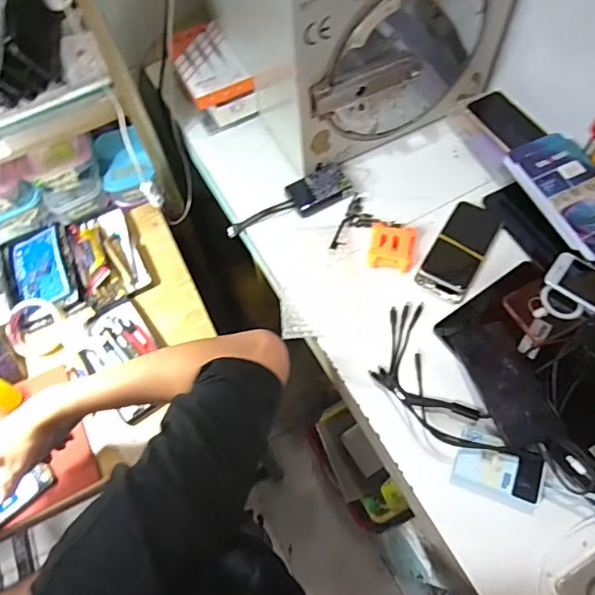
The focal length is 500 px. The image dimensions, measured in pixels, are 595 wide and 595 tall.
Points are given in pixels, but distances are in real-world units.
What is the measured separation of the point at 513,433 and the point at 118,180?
31.81 inches

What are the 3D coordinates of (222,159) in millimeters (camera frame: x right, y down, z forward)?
(-129, -237, 849)

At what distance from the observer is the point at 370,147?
0.81 m

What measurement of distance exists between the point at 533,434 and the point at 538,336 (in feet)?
0.46

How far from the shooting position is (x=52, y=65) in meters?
0.80

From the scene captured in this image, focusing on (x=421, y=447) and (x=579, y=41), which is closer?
(x=421, y=447)

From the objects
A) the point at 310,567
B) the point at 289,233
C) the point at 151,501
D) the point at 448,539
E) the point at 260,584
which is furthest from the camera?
the point at 310,567

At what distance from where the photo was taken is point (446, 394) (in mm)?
643

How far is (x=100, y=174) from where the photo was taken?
0.93 metres

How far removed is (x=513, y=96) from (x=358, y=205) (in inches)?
12.28

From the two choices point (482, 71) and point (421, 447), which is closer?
point (421, 447)

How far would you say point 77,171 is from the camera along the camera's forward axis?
2.906 ft

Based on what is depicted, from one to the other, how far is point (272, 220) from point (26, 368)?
0.46 meters

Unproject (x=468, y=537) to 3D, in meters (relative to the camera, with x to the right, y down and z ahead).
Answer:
(0.197, 0.276, 0.572)

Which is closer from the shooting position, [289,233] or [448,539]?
[448,539]

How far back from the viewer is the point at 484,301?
0.69m

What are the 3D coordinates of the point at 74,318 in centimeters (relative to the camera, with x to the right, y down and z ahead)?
(-36.2, 3.5, 80.5)

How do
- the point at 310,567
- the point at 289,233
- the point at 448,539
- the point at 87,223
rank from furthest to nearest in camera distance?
the point at 310,567 > the point at 87,223 > the point at 289,233 > the point at 448,539

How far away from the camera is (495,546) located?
0.56 m

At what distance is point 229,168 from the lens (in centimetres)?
84.1

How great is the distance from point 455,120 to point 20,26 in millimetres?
669

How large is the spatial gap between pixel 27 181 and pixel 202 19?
419 mm

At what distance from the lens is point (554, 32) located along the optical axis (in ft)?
2.32
